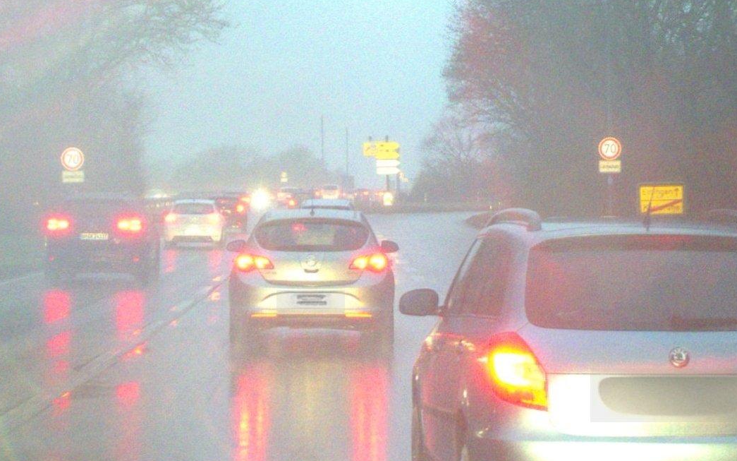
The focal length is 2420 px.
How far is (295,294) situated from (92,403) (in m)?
26.5

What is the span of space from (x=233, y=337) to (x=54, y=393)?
2636 centimetres

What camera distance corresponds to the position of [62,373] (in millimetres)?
50662

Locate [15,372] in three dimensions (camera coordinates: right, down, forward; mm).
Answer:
(-7377, 2948, 50518)

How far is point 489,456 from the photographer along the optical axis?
30.5ft

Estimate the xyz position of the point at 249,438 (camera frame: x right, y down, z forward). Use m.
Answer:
(-1.22, 2.11, 24.76)

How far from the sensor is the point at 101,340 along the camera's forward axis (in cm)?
5081

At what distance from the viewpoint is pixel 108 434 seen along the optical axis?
50.8 metres

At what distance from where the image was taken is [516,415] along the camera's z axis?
30.7 feet

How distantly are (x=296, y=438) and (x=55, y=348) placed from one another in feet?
87.1

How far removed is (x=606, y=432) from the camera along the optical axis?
933 cm

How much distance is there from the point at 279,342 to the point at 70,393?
86.9 feet

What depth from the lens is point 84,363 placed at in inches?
2000

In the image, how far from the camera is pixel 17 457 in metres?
50.5

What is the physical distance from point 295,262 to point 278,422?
64.4 inches

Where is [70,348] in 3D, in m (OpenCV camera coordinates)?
(-6.24, 2.45, 50.66)

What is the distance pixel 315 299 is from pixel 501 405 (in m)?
15.5

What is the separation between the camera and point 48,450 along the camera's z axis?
50595mm
